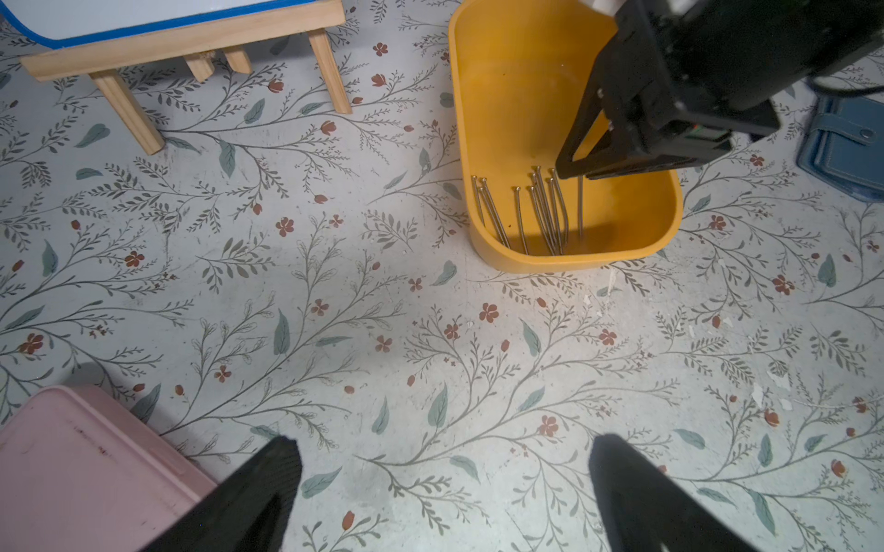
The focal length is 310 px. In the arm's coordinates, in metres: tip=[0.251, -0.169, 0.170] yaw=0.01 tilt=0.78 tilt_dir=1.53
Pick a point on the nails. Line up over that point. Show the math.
Nails: at (520, 217)
Going straight down, the gripper lands at: (432, 409)
Error right in the picture ≈ 0.080 m
Error up in the picture ≈ 0.156 m
Picture right, in the arm's axes = (cos(yaw), sin(yaw)) = (cos(0.01), sin(0.01)) = (1.000, 0.010)
Picture up, in the arm's axes = (-sin(yaw), cos(yaw)) = (-0.010, 1.000)
Move = error right · picture right + error up · picture up = 0.080 · (1.000, 0.010) + 0.156 · (-0.010, 1.000) = (0.078, 0.157) m
New position = tip + move = (0.251, -0.169) + (0.078, 0.157) = (0.329, -0.012) m
Distance to move = √(0.078² + 0.157²) = 0.175 m
Lined up already (within 0.02 m)? 0.175 ≥ 0.02, so no
